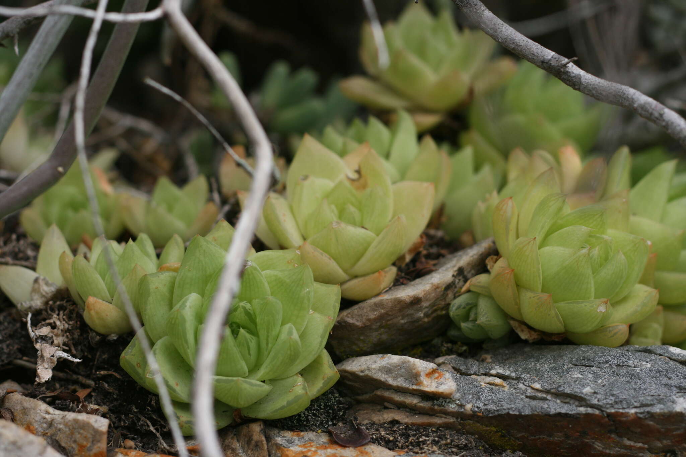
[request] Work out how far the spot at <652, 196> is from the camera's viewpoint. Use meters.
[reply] 0.359
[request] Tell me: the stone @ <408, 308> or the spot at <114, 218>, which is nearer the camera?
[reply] stone @ <408, 308>
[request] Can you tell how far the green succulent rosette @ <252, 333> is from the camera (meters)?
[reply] 0.297
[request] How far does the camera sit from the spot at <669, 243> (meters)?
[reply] 0.343
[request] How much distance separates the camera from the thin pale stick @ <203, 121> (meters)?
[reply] 0.361
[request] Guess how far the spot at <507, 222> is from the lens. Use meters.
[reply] 0.326
